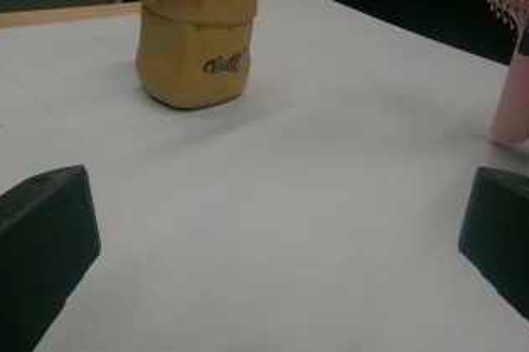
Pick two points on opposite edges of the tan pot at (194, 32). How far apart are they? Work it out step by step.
Actual span ≈ 7.7 cm
Edge pixels: (138, 54), (248, 54)
Apparent span = 248 − 138 = 110 px
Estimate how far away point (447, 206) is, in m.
0.23
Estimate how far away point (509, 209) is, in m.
0.08
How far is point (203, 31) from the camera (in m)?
0.23
